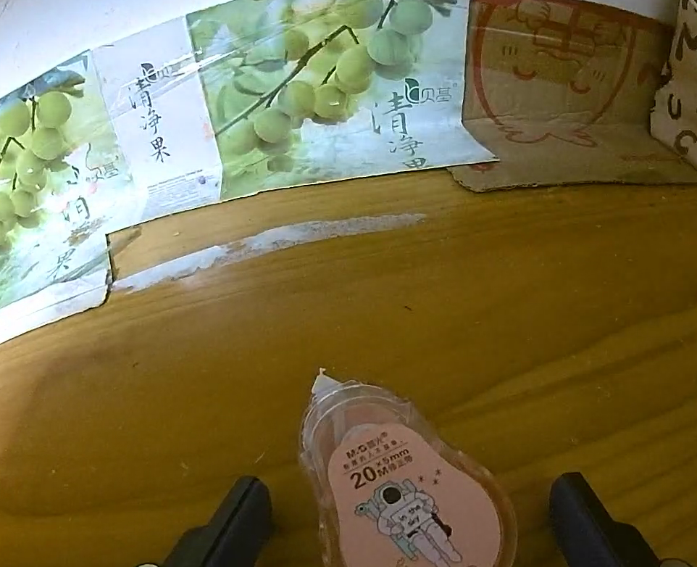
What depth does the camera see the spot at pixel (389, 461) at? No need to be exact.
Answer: 10 cm
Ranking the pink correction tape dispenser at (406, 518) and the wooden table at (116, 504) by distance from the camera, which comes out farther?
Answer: the wooden table
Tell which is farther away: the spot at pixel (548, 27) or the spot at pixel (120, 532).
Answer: the spot at pixel (548, 27)
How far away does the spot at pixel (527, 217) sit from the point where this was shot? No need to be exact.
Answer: 20 cm
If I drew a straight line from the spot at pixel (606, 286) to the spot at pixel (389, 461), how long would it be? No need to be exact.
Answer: 12 cm
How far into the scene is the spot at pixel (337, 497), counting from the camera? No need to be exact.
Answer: 10 cm
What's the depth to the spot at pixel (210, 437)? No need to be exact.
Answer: 13 cm
